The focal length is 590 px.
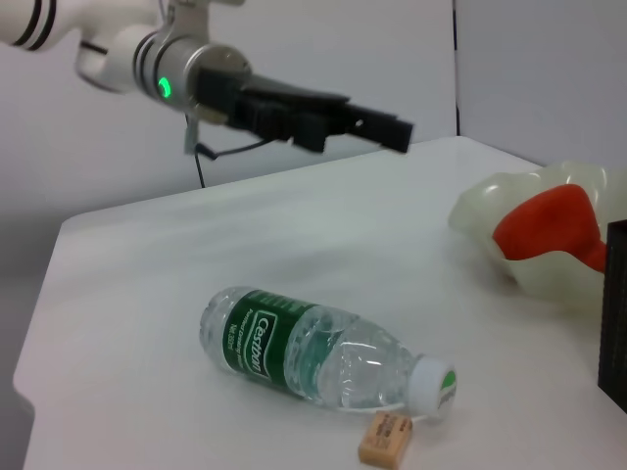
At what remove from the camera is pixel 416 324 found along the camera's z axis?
46.2cm

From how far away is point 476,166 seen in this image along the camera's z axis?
787 millimetres

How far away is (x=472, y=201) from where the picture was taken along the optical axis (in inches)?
21.75

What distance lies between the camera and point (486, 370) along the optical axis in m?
0.402

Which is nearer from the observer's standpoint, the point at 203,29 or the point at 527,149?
the point at 203,29

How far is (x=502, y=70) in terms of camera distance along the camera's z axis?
791mm

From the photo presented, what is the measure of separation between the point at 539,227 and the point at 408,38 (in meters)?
0.488

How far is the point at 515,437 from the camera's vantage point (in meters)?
0.344

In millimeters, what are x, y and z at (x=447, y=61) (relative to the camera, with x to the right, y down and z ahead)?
(190, -263, 893)

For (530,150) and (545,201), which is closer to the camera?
(545,201)

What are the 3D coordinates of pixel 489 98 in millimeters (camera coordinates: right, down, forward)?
(237, -194, 837)

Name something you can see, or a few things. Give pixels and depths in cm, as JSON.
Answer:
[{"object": "bottle", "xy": [313, 345], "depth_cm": 36.5}, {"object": "eraser", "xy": [384, 442], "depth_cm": 33.8}, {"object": "plate", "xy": [558, 273], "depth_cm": 42.7}]

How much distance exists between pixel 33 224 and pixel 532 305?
26.62 inches

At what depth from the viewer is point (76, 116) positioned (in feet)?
2.613

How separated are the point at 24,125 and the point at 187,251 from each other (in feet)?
1.044

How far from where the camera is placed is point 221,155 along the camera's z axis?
86.8 cm

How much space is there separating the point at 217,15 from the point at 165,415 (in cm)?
57.7

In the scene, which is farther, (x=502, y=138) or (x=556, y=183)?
(x=502, y=138)
